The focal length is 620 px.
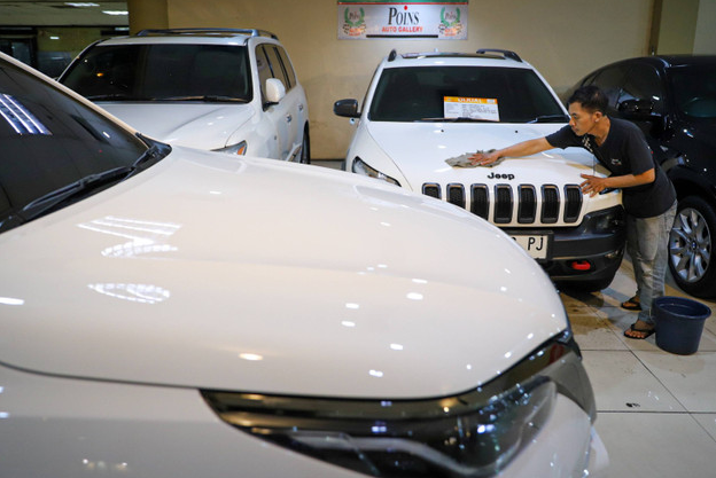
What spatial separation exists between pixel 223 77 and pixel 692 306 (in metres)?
3.60

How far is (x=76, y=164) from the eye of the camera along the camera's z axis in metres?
1.54

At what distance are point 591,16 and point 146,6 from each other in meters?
5.96

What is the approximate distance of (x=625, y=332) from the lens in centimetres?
349

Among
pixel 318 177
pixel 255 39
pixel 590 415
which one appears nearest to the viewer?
pixel 590 415

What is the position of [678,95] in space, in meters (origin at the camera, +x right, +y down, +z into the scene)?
(2.32, -1.04, 4.46)

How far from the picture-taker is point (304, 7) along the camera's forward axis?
8.25 meters

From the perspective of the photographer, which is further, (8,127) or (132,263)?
(8,127)

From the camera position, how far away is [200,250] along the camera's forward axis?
44.3 inches

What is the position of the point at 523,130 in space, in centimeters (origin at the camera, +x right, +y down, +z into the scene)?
(110, -72, 409)

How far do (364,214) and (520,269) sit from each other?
1.24 ft

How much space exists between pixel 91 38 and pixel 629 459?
20070 millimetres

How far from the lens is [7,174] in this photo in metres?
1.32

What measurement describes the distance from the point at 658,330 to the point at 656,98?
207 cm

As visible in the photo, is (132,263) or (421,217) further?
(421,217)

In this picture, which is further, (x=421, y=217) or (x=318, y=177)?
(x=318, y=177)

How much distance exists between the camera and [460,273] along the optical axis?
47.9 inches

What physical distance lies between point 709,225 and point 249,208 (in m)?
3.41

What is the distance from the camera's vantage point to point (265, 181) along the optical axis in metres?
1.70

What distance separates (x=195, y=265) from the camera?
3.50 ft

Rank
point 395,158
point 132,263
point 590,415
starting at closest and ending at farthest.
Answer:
point 132,263
point 590,415
point 395,158

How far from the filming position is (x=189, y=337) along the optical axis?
0.91 meters

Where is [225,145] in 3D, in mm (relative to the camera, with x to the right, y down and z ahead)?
(-846, -601, 3941)
